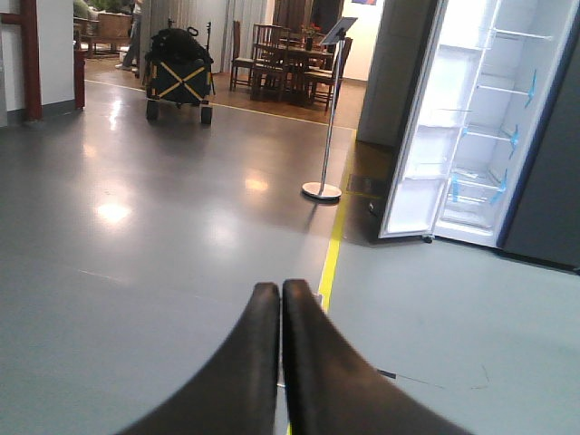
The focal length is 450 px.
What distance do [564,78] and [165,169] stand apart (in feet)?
7.77

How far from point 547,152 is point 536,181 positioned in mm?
155

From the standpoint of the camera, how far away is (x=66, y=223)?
2.17 metres

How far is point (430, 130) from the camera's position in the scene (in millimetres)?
2194

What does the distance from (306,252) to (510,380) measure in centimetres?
99.3

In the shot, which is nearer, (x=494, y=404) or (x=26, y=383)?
(x=26, y=383)

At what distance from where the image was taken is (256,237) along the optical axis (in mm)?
2275

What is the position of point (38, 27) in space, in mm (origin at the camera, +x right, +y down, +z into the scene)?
(-1887, -1339, 3536)

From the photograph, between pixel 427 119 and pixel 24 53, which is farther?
pixel 24 53

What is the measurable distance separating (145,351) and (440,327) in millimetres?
1106

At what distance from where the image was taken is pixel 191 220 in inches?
93.21

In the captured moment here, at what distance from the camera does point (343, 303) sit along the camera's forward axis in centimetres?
182.3

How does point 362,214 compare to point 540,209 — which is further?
point 362,214

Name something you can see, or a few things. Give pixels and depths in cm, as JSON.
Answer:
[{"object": "grey floor", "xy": [136, 273], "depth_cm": 183.2}]

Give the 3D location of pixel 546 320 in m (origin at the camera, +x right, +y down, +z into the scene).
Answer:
(1.133, 0.518, 1.911)

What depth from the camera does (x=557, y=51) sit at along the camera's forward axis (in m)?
2.15

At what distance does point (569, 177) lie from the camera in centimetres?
226.5

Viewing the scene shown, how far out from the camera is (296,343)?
87 mm
